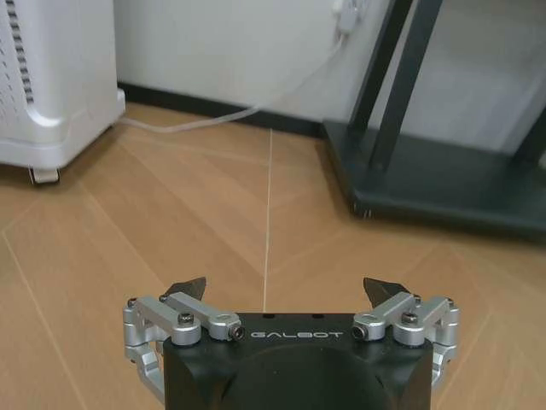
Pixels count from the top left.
**farther from camera: pixel (x=154, y=284) than pixel (x=136, y=98)?**
No

**In this picture, how far from the camera is pixel (x=50, y=64)? No need to be exact.**
Around 48 cm

**Work out how far pixel (x=45, y=27) is from the camera's viewpoint. No need to be exact.**
Around 46 cm

**Assess if pixel (x=345, y=299) is at a larger distance from the camera than pixel (x=452, y=91).**
No

**Can you measure pixel (x=136, y=98) to pixel (x=154, y=284)? No need to be exact.**
Around 73 cm

**What distance is there between pixel (x=50, y=64) and pixel (x=438, y=164)? No need to be exact.**
Around 85 cm

